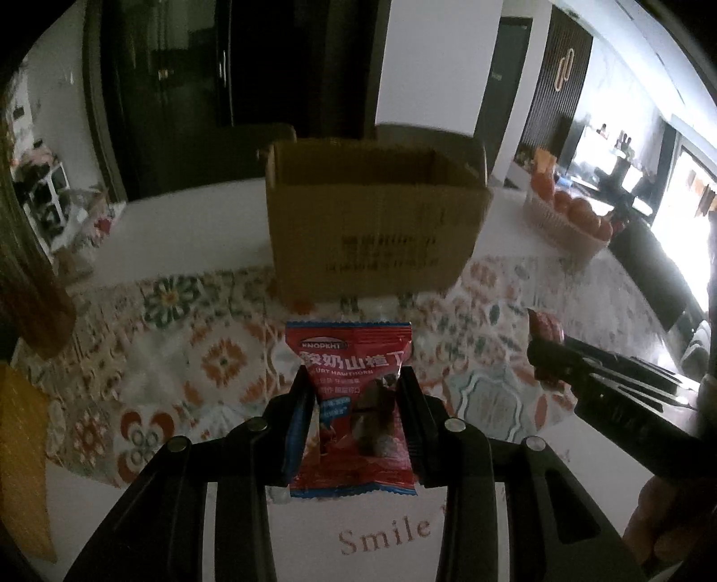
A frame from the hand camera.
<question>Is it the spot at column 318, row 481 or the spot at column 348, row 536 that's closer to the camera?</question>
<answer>the spot at column 318, row 481</answer>
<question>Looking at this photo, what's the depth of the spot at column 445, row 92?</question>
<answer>around 106.6 cm</answer>
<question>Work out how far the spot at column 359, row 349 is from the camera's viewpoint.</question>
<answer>around 11.0 cm</answer>
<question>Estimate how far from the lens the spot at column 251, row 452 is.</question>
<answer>around 6.0 cm</answer>
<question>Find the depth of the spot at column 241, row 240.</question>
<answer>around 40.0 cm</answer>
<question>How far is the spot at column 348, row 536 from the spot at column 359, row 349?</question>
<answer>around 19.0 cm</answer>
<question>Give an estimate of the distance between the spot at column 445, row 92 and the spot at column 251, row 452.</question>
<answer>around 160.8 cm</answer>
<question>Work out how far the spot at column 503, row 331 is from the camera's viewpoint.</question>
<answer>around 33.1 cm</answer>
